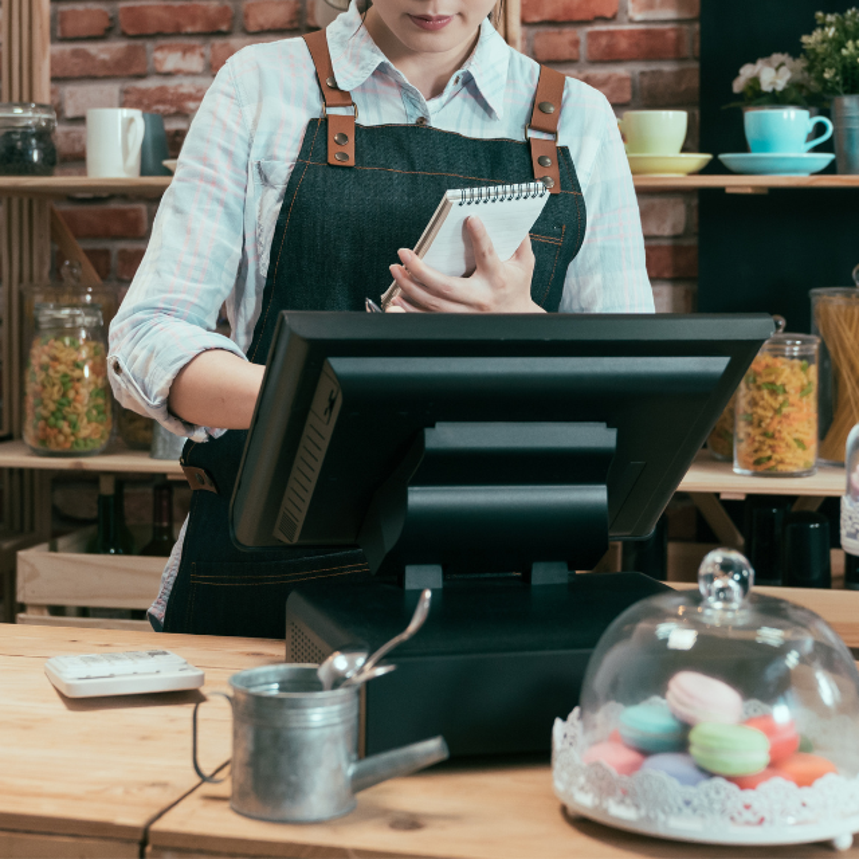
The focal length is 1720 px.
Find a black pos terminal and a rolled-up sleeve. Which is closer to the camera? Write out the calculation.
Black pos terminal: at (477, 494), depth ≈ 130.5 cm
Rolled-up sleeve: at (187, 262), depth ≈ 173.6 cm
Comparison: 130.5 < 173.6
Closer to the camera: black pos terminal
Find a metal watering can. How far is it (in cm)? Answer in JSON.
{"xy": [304, 748], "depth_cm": 111.5}
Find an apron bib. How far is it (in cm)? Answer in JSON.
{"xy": [341, 278], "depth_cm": 184.9}
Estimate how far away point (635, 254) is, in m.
1.886
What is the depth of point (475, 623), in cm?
127.5
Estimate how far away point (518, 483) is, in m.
1.315
